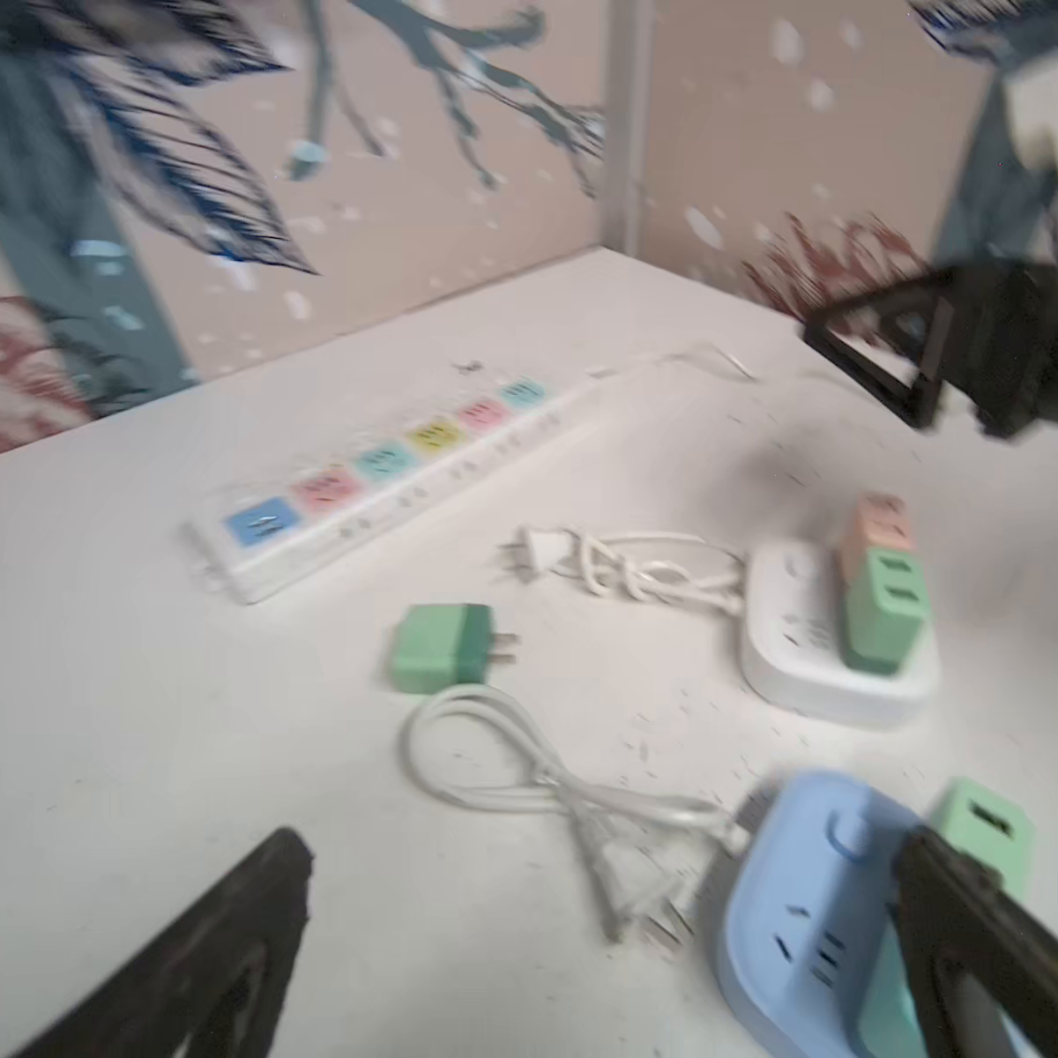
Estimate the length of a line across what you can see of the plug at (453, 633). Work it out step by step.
True size ≈ 4.2 cm
Edges: (453, 604), (453, 685)
Apparent size = 685 - 604 = 81 px
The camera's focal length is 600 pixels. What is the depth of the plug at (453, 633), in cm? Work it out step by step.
Distance = focal length * true size / apparent size = 600 * 4.2 / 81 = 31.1 cm
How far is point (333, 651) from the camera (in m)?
0.332
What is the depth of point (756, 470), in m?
0.466
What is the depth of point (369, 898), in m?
0.245
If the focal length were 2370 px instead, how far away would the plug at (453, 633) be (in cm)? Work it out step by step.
Distance = focal length * true size / apparent size = 2370 * 4.2 / 81 = 122.9 cm
